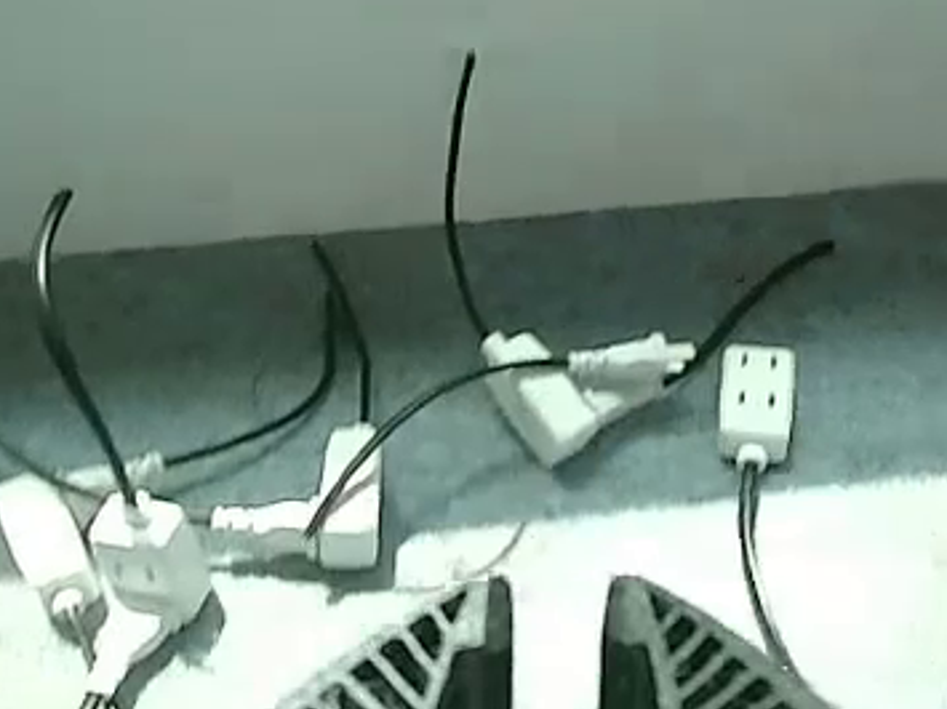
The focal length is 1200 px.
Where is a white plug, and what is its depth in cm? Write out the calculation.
Pixel: (761, 374)
Edges: (718, 405), (793, 405)
Apparent size = 793 - 718 = 75 px
True size ≈ 3.0 cm
Depth = focal length * true size / apparent size = 1200 * 3.0 / 75 = 48.0 cm
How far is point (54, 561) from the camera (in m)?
0.420
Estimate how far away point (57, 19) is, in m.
0.468
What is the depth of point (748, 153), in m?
0.580
